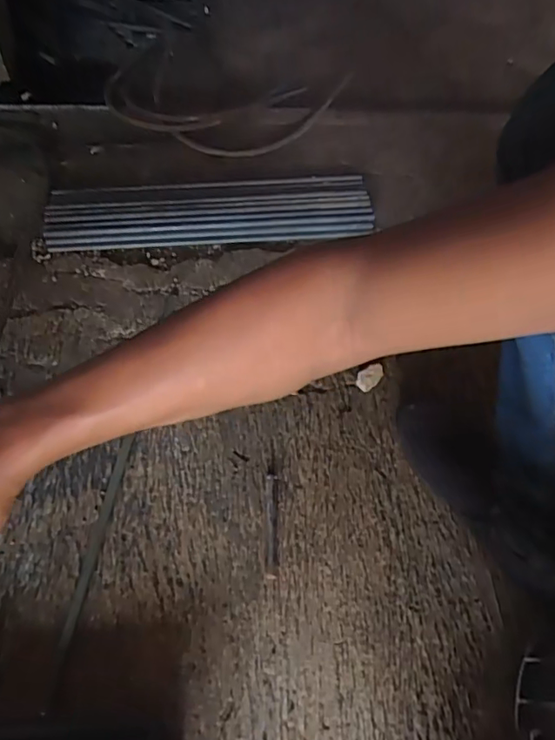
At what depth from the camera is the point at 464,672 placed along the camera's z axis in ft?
1.82

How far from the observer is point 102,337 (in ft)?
2.44

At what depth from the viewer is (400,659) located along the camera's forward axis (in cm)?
55.9

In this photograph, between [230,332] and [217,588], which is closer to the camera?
[230,332]

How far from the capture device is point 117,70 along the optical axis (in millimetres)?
1104

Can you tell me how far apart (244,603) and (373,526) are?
6.63 inches

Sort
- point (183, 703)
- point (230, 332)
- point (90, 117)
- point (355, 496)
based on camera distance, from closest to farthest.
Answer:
point (230, 332) → point (183, 703) → point (355, 496) → point (90, 117)

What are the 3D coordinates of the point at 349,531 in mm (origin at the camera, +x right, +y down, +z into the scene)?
(82, 185, 620)

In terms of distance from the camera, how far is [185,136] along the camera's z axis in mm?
980

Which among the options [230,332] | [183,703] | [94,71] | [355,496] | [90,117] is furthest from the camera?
[94,71]

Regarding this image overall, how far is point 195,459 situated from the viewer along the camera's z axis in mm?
653

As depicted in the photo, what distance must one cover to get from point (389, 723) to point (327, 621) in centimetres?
10.7

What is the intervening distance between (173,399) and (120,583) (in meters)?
0.33

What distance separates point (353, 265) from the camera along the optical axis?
0.31 metres

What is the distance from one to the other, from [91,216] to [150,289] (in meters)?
0.17

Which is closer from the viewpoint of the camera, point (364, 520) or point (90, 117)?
point (364, 520)

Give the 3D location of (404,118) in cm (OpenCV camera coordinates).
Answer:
(24.4, -48.4, 104.3)

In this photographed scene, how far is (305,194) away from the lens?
87.0cm

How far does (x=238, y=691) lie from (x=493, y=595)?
290 mm

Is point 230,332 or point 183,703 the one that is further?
point 183,703

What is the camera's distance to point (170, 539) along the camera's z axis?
606 mm

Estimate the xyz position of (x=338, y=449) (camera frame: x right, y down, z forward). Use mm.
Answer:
(76, 99, 669)

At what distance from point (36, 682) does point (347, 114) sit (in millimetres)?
1025
